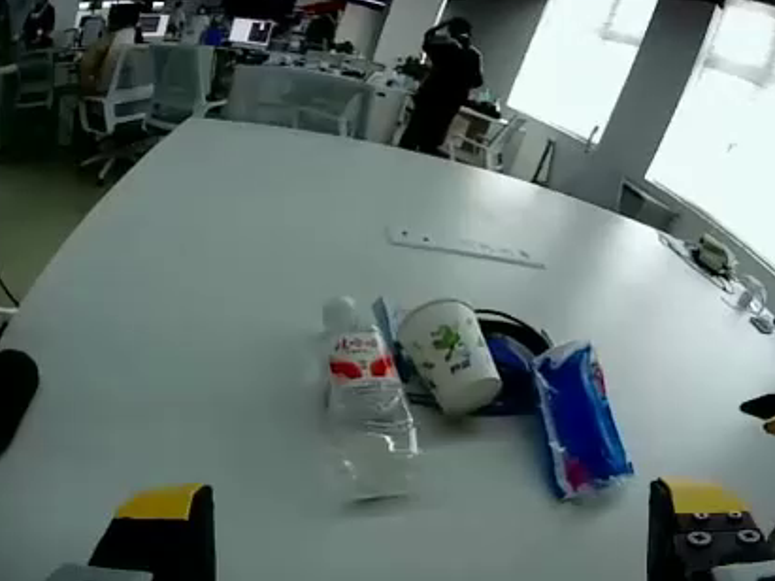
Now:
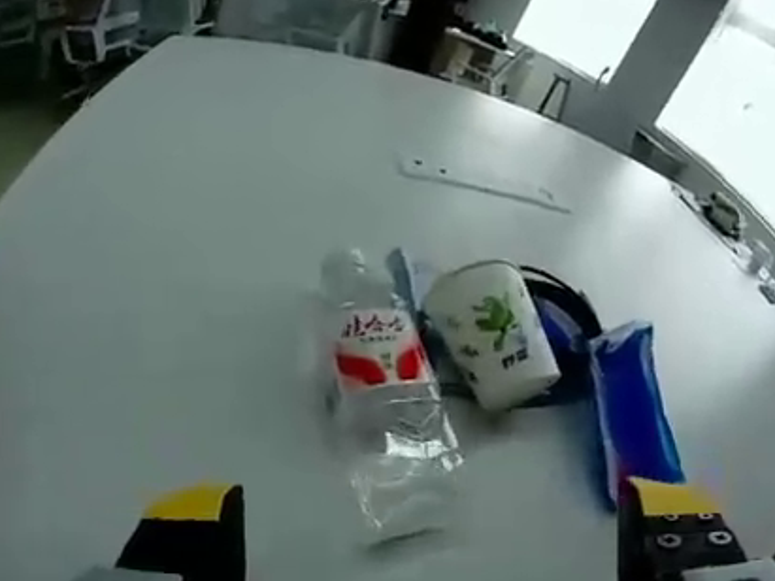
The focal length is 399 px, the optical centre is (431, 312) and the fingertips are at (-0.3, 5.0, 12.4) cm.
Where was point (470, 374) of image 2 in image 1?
[430, 383]
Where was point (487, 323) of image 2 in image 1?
[440, 343]
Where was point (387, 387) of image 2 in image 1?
[365, 384]
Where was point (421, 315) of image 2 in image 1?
[397, 345]
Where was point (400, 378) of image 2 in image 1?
[372, 375]
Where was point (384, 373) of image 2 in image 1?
[361, 371]
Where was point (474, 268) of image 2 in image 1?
[432, 305]
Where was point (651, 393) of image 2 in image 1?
[593, 401]
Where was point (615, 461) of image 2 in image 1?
[562, 456]
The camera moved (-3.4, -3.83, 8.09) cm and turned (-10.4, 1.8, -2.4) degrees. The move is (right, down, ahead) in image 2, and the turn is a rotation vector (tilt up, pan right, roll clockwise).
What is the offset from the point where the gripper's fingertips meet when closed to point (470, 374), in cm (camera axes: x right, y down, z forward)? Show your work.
Same point in image 1: (430, 383)
Lens distortion: small
Without the rotation = (430, 383) rotated by (10.4, -1.8, 2.4) degrees = (416, 310)
Parallax in y = 310 − 374 = -64 px
Pixels from centre = 310 − 312 = -2 px
Depth = (focal length × move down − pixels from centre × move ahead) ÷ parallax = (399 × (-3.83) − (-2) × 8.09) ÷ (-64) = (-1528.17 − (-16.18)) ÷ (-64) = -1511.99 ÷ (-64) = 23.6 cm
Right of the camera = (x − centre x) × depth ÷ focal length = (470 − 431) × 23.6 ÷ 399 = 2.3 cm
Down from the camera = (y − centre y) × depth ÷ focal length = (374 − 312) × 23.6 ÷ 399 = 3.7 cm
From the fingertips = (right, down, depth) − fingertips = (2.3, 3.7, 23.6) − (-0.3, 5.0, 12.4) = (2.6, -1.3, 11.2) cm
If I closed now, would that point be between the fingertips? no
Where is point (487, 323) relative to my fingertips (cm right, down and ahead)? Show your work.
Same point in image 1: (440, 343)
Lens distortion: small
Without the rotation = (440, 343) rotated by (10.4, -1.8, 2.4) degrees = (428, 270)
Parallax in x = 428 − 487 = -59 px
Pixels from centre = 428 − 431 = -3 px
Depth = (focal length × move right − pixels from centre × move ahead) ÷ parallax = (399 × (-3.4) − (-3) × 8.09) ÷ (-59) = (-1356.6 − (-24.27)) ÷ (-59) = -1332.33 ÷ (-59) = 22.6 cm
Right of the camera = (x − centre x) × depth ÷ focal length = (487 − 431) × 22.6 ÷ 399 = 3.2 cm
Down from the camera = (y − centre y) × depth ÷ focal length = (323 − 312) × 22.6 ÷ 399 = 0.6 cm
From the fingertips = (right, down, depth) − fingertips = (3.2, 0.6, 22.6) − (-0.3, 5.0, 12.4) = (3.5, -4.4, 10.2) cm
If I closed now, would that point be between the fingertips? no
